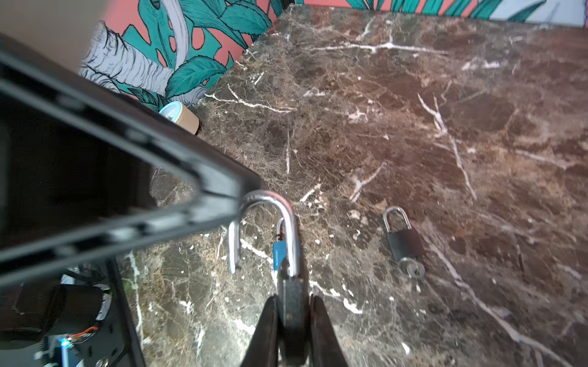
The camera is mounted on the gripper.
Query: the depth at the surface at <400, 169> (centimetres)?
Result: Around 27.7 cm
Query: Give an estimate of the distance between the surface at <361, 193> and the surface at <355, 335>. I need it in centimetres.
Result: Around 15.5 cm
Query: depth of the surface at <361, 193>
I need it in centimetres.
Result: Around 28.1 cm
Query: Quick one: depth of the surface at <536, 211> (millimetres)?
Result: Around 210 mm
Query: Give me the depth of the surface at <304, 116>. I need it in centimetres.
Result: Around 38.0 cm
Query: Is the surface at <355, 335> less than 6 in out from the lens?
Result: No
